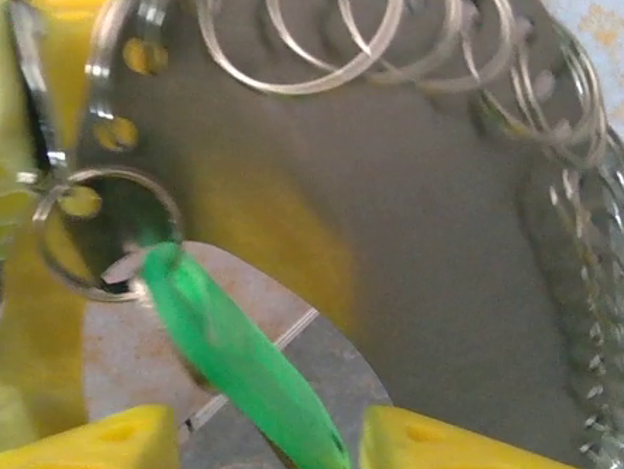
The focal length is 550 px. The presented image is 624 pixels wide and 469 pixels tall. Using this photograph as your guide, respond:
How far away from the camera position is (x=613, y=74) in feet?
2.168

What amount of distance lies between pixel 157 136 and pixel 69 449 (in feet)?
0.143

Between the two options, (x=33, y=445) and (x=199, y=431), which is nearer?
(x=33, y=445)

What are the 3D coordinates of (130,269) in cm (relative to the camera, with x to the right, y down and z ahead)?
(-2.3, 0.4, 6.8)

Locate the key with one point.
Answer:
(237, 362)

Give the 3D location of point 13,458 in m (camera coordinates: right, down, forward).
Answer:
(-0.039, 0.029, 0.069)

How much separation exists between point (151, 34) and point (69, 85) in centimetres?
1.2

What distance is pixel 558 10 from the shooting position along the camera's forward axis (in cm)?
65.7

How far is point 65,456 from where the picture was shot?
0.070 metres

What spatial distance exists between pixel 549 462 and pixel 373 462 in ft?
0.084

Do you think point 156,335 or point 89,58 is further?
point 156,335

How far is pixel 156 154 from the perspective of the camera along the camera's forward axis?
0.232 ft

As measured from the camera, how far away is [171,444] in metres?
0.090

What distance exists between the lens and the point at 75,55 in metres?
0.064

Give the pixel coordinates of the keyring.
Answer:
(434, 214)

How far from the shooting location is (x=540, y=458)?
0.245ft

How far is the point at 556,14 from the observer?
662 mm

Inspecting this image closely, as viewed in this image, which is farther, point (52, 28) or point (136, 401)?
point (136, 401)
